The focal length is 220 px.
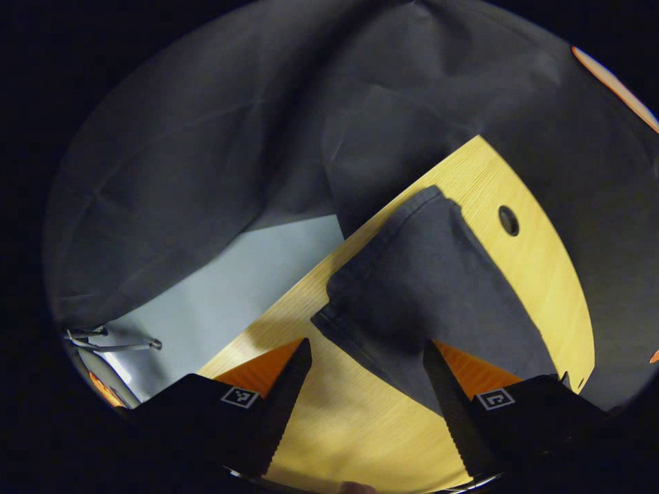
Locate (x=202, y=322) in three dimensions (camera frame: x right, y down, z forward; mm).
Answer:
(-603, 375, 833)

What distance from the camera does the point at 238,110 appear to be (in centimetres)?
31.2

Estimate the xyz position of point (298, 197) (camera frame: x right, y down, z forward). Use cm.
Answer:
(-12.3, -21.4, 82.7)

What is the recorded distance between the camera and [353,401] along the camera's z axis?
5.87 inches

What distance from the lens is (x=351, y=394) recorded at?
0.494ft

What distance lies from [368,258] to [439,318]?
95mm

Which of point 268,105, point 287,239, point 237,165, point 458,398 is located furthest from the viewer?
point 287,239

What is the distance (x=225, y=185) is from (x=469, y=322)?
60.8 cm

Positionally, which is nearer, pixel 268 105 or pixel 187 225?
pixel 268 105

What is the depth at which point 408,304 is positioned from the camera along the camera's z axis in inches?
6.85

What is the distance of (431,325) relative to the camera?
0.568ft

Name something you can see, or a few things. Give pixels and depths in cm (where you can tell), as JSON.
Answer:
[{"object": "table", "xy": [349, 425]}, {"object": "jeans", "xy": [424, 288], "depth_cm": 18.0}, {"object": "cable", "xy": [129, 347]}]

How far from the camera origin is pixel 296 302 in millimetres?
162

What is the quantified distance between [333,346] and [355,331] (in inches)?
0.91

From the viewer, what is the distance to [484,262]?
20.1 cm

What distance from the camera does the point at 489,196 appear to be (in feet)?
0.818

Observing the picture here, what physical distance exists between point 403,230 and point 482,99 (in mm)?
353

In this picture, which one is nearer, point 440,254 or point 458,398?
point 458,398
